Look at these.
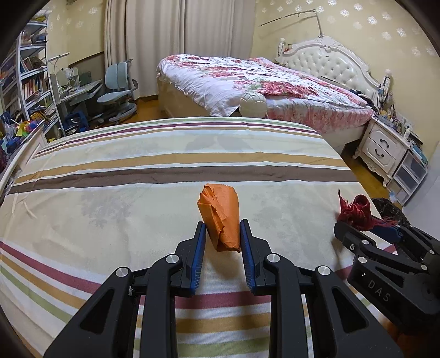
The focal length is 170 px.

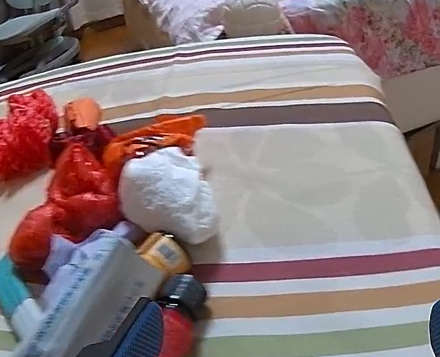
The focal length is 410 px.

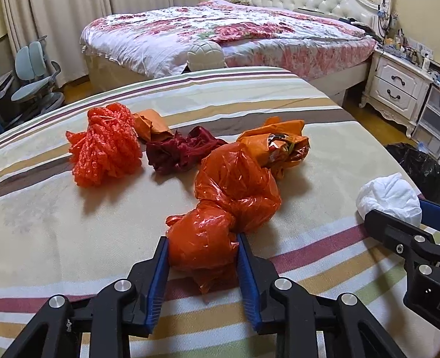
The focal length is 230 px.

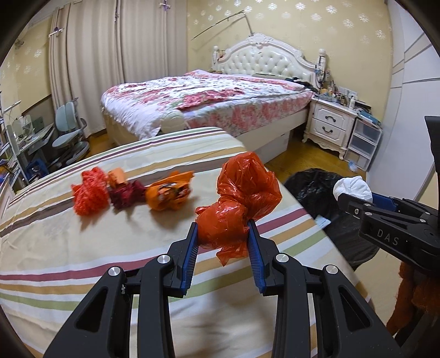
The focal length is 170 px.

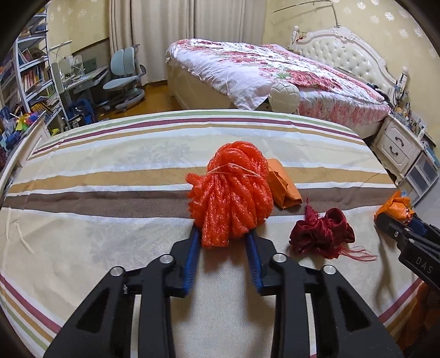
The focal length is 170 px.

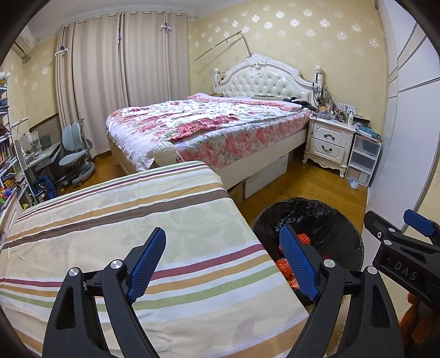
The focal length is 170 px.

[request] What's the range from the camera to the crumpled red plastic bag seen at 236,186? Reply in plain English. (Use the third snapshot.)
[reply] Roughly 115 millimeters from the viewpoint.
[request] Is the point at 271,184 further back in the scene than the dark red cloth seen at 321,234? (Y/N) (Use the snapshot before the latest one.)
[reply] Y.
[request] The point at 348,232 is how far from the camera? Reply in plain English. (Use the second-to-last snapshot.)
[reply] The depth is 107 millimeters.
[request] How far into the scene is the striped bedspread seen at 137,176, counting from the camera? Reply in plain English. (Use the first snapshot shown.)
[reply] Estimated at 193 millimeters.
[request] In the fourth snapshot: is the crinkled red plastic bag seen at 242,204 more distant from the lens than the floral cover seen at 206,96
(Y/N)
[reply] N.
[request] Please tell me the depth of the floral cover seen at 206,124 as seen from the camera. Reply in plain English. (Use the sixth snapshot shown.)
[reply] 823 millimeters or so.
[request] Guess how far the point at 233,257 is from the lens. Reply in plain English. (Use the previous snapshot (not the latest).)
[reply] Maybe 111 millimeters.
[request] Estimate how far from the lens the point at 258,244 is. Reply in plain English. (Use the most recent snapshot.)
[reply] I'd say 230 millimeters.
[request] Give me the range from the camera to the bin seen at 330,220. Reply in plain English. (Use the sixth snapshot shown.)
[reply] Roughly 367 millimeters from the viewpoint.
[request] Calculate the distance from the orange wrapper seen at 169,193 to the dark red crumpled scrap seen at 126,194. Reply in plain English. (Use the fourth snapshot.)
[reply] roughly 72 millimeters
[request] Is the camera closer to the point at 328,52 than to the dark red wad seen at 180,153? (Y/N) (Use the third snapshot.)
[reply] N.
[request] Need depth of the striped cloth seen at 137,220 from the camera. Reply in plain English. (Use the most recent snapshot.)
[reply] 271 millimeters from the camera.
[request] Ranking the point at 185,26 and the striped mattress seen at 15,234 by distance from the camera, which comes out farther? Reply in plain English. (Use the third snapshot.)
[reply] It would be the point at 185,26.
